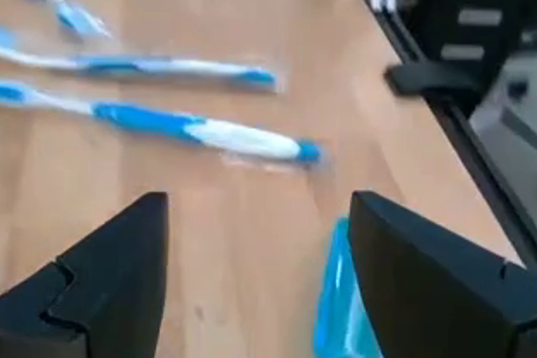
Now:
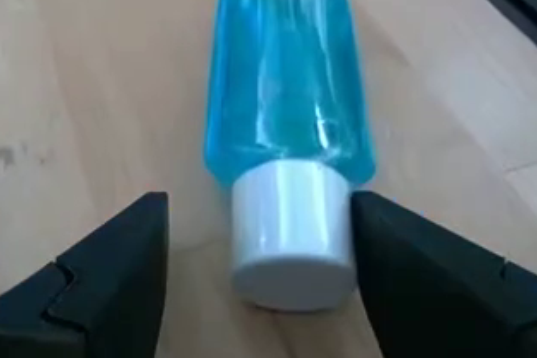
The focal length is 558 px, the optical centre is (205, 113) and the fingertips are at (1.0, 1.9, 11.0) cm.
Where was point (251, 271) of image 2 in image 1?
out of view
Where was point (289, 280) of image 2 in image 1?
out of view
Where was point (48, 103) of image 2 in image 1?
[225, 282]
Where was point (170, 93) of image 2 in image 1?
[296, 290]
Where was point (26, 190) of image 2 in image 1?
[209, 338]
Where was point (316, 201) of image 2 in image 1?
out of view
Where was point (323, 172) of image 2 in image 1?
out of view
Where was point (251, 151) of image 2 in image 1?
[341, 351]
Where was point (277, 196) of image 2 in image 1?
out of view
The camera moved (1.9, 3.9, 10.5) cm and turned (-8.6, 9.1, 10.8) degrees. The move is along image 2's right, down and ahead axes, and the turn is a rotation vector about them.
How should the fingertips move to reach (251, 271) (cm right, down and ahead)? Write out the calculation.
In image 1: out of view, so can't triangulate
Depth by eye ~ 9.5 cm
Right of the camera = (x - centre x) * depth / focal length = (251 - 205) * 9.5 / 558 = 0.8 cm
Down from the camera = (y - centre y) * depth / focal length = (271 - 113) * 9.5 / 558 = 2.7 cm
From the fingertips = (right, down, depth) - fingertips = (0.8, 2.7, 9.5) - (1.0, 1.9, 11.0) = (-0.2, 0.8, -1.5) cm
Between the fingers? yes
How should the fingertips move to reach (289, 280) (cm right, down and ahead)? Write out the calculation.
In image 1: out of view, so can't triangulate
Depth by eye ~ 9.5 cm
Right of the camera = (x - centre x) * depth / focal length = (289 - 205) * 9.5 / 558 = 1.4 cm
Down from the camera = (y - centre y) * depth / focal length = (280 - 113) * 9.5 / 558 = 2.8 cm
From the fingertips = (right, down, depth) - fingertips = (1.4, 2.8, 9.5) - (1.0, 1.9, 11.0) = (0.4, 0.9, -1.5) cm
Between the fingers? yes
